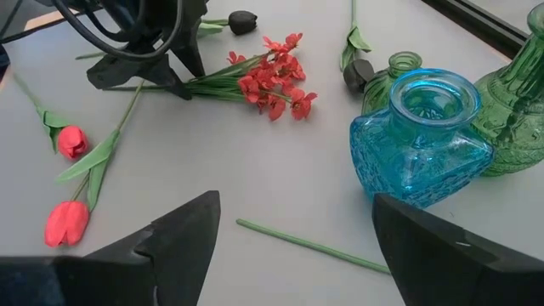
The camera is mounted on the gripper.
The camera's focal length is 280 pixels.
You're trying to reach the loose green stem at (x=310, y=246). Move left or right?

Right

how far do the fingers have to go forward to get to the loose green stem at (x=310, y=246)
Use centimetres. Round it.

11 cm

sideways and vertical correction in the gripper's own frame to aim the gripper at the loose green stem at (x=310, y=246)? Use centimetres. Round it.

Right by 2 cm, down by 11 cm

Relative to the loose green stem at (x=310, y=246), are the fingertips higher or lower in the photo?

Higher

